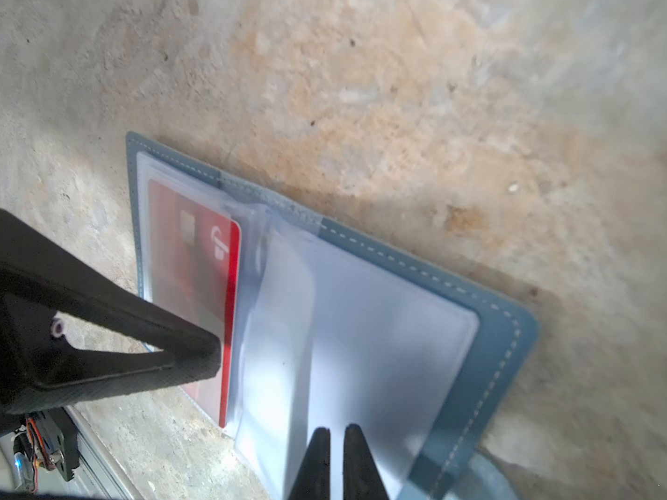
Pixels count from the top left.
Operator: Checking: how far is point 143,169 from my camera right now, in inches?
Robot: 5.0 in.
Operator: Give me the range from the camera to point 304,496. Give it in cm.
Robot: Around 6.2 cm.
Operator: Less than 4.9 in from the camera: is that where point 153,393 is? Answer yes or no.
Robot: No.
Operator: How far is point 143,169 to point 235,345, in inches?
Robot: Around 3.0 in.
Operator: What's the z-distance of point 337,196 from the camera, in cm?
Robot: That's 9.4 cm.
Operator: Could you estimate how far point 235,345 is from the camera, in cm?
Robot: Roughly 11.6 cm from the viewpoint.
